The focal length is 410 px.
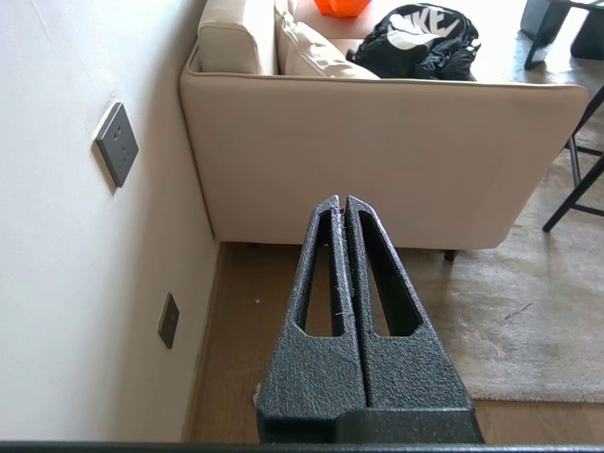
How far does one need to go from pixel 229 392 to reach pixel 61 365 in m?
0.696

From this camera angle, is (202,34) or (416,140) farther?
(416,140)

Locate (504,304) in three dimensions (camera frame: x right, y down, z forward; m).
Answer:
(0.626, 0.240, 1.245)

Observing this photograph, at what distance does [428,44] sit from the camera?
120.6cm

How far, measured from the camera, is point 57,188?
0.429 metres

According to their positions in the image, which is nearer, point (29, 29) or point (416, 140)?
point (29, 29)

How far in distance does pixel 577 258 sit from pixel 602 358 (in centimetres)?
35.8

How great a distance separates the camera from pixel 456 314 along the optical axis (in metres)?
1.221

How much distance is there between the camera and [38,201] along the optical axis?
39.6cm

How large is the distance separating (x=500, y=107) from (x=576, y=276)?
2.637 ft

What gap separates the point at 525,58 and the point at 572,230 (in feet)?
4.285

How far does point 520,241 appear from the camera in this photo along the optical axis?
1403 mm

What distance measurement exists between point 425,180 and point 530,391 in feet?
2.109

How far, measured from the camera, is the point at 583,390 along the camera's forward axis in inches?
42.45

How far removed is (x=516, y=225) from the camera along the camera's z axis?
1.452 meters

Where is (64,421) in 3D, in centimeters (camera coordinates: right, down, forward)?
(-26.3, 21.6, 45.0)

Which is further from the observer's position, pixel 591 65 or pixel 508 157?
pixel 591 65

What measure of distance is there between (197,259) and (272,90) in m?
0.458

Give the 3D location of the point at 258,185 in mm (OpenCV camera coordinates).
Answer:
(-106, -99, 1017)

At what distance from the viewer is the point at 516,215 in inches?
42.63

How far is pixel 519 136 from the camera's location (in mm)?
883

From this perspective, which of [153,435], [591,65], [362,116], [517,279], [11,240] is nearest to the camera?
[11,240]

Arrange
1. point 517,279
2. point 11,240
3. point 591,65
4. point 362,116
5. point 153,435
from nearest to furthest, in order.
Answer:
point 11,240, point 153,435, point 362,116, point 517,279, point 591,65
